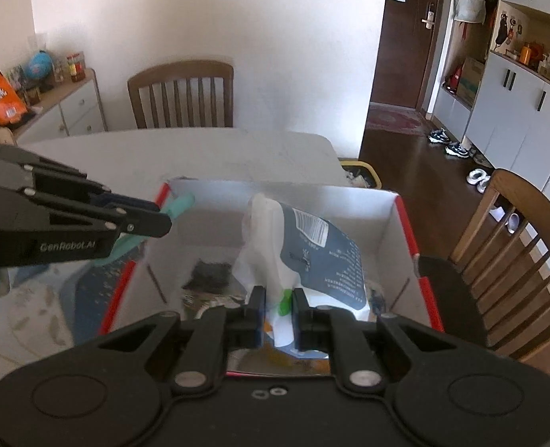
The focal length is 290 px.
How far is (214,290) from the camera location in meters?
0.342

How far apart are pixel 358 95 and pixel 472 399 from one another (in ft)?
4.488

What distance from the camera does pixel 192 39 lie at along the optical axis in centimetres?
103.9

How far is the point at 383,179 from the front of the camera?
6.127 feet

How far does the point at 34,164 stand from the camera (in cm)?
14.9

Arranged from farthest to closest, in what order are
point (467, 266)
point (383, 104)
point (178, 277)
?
point (383, 104) > point (467, 266) > point (178, 277)

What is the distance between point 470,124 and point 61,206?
8.848 ft

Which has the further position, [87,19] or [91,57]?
[91,57]

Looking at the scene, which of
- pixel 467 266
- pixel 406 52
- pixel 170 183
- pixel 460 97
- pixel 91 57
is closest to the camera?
pixel 170 183

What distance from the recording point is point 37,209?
4.29 inches

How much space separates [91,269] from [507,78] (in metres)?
2.448

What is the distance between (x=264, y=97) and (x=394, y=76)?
205.8cm

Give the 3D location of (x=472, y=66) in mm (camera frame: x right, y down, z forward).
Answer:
(1657, -1328, 1828)

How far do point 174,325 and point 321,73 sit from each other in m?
1.290

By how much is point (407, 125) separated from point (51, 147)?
2.744m

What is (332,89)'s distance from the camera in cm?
120.3

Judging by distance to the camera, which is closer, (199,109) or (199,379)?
(199,379)

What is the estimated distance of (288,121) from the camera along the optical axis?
1.320 meters

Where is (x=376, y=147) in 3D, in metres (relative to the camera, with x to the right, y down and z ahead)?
(0.790, -0.597, 2.175)

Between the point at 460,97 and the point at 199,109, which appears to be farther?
the point at 460,97

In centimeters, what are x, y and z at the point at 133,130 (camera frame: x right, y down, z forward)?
(-35.9, -23.5, 66.7)

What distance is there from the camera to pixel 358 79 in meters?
1.162

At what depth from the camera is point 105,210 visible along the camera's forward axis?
155 mm
